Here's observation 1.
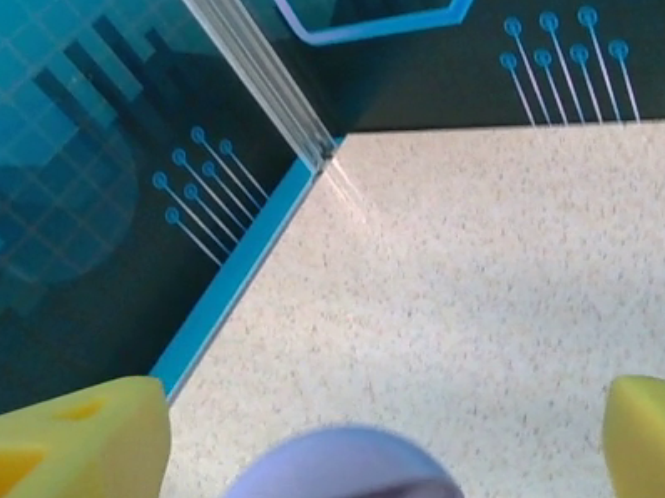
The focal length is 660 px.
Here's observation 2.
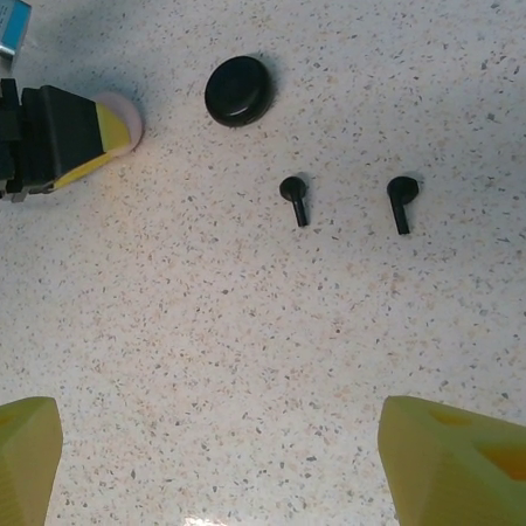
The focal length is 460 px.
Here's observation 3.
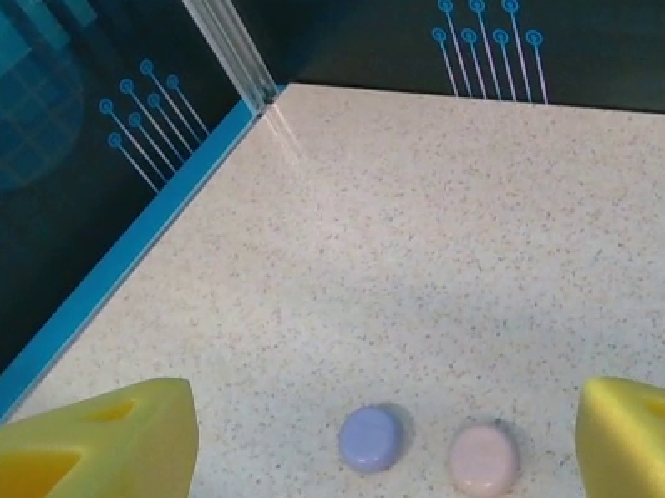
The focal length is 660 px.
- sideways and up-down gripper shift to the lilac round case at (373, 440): 0.004m to the left, 0.327m down
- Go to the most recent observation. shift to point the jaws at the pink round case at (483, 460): 0.073m to the right, 0.309m down
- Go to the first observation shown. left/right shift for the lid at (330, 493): 0.009m to the left
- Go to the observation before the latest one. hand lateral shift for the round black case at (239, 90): 0.015m to the right
